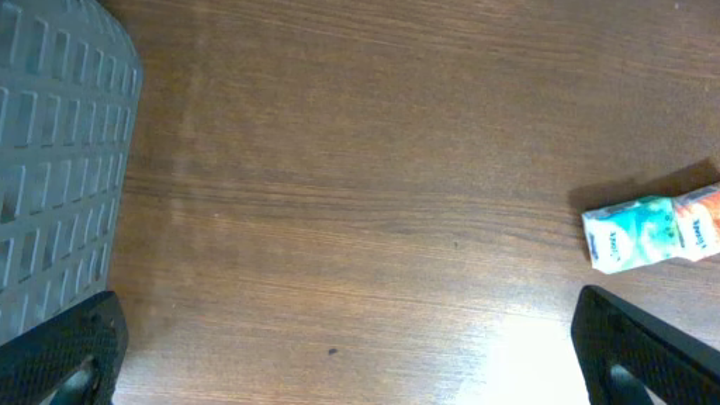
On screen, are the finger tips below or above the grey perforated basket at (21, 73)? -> In the image, the finger tips are below the grey perforated basket at (21, 73).
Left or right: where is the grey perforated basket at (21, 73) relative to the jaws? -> Left, that's it.
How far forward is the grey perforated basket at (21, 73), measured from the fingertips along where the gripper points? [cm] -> About 13.7 centimeters.
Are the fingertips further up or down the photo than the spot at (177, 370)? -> The fingertips are further up in the photo.
